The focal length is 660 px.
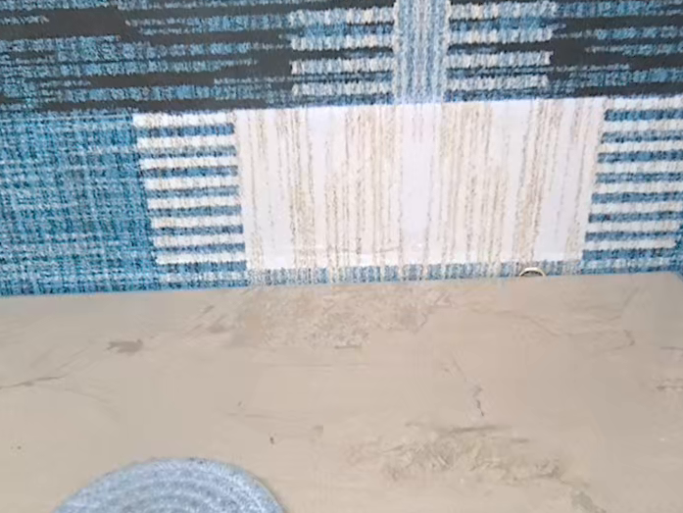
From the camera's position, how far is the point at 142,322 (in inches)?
16.86

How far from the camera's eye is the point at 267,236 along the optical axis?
505 mm

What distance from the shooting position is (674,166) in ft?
1.613

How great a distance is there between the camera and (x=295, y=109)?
0.473 metres

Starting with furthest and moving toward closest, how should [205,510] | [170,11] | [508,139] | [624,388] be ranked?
1. [508,139]
2. [170,11]
3. [624,388]
4. [205,510]

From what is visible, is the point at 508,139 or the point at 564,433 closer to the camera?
the point at 564,433

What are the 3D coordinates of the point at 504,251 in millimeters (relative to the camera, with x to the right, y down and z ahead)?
(123, -1, 511)

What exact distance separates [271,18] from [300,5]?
0.065 ft

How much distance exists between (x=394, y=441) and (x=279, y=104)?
0.802ft

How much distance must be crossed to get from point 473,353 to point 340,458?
118mm

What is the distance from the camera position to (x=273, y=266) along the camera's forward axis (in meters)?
0.513

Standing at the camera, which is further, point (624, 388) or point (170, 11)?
point (170, 11)

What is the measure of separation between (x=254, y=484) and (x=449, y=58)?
29.8 centimetres

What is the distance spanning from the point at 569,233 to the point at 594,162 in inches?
1.99

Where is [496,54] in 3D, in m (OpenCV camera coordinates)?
(0.102, -0.121, 0.464)

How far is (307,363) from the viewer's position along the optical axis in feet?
1.262

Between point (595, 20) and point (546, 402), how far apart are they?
24.5cm

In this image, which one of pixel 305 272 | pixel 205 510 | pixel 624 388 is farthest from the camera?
pixel 305 272

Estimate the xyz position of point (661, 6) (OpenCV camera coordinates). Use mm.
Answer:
(205, -146, 456)

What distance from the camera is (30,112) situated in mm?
468

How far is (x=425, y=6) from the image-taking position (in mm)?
453

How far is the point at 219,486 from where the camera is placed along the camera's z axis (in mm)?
292

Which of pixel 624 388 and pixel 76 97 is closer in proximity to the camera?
pixel 624 388
